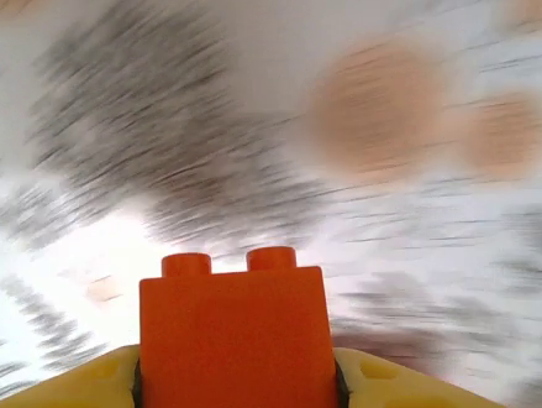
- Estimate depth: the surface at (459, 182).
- roughly 0.151m
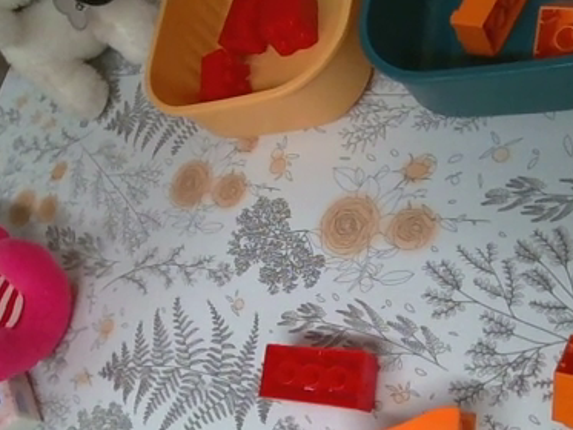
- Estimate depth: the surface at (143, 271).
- roughly 0.462m
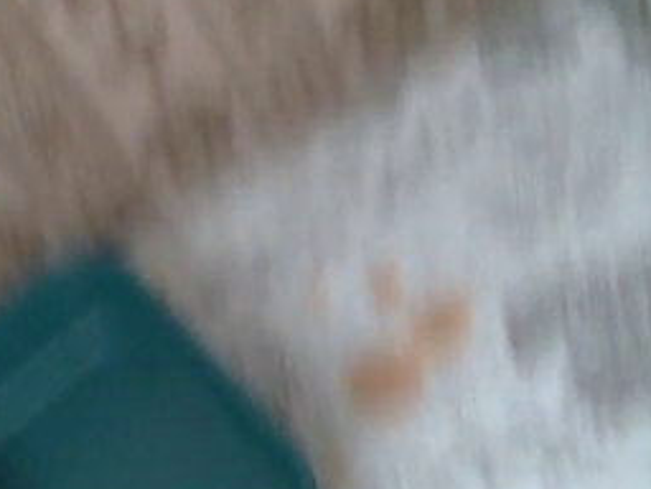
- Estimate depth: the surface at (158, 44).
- roughly 0.574m
